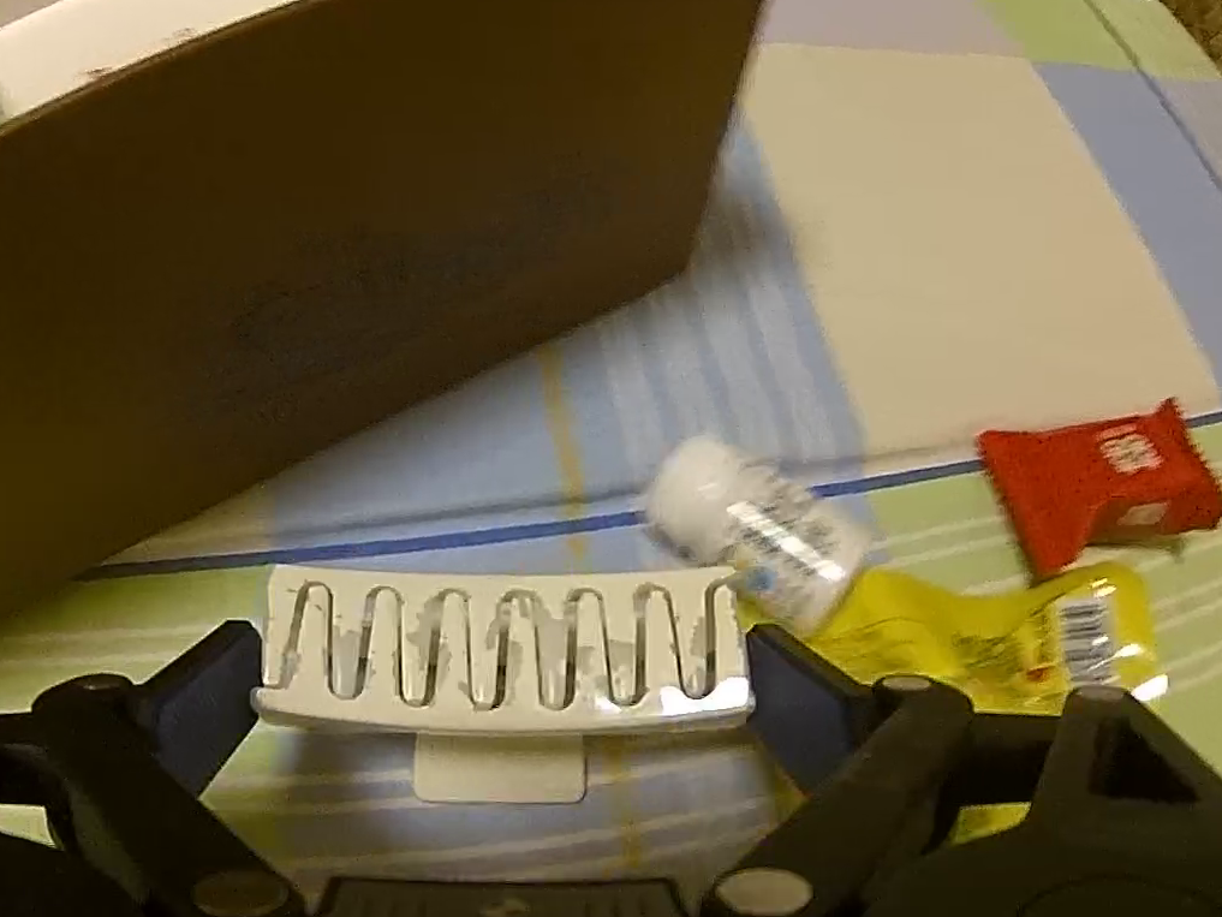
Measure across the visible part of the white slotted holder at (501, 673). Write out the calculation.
True size ≈ 7.7 cm
Opposite edges: (263, 682), (749, 685)
Size in pixels = √((749 − 263)² + (685 − 682)²) = 486 px
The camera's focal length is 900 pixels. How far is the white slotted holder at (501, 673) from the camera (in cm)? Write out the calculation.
Depth = focal length × true size / size in pixels = 900 × 7.7 / 486 = 14.3 cm
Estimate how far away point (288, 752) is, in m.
0.174
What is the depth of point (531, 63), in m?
0.142
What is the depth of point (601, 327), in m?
0.228
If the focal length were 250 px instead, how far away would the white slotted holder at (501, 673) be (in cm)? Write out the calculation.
Depth = focal length × true size / size in pixels = 250 × 7.7 / 486 = 4.0 cm
